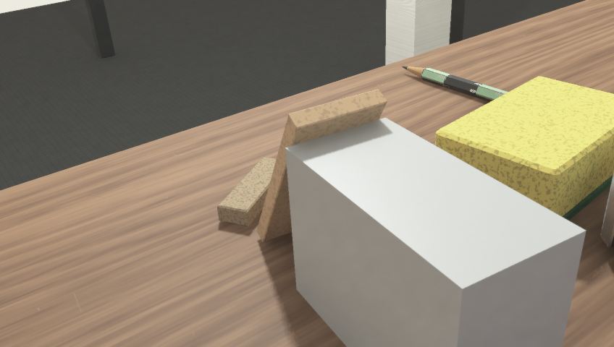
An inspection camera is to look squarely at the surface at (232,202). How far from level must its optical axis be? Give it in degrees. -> 90 deg.
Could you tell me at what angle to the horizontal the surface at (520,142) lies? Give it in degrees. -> 0 deg.
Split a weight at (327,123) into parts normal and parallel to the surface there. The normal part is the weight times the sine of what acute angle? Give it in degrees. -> 29 deg.
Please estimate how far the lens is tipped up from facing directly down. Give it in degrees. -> 61 deg.
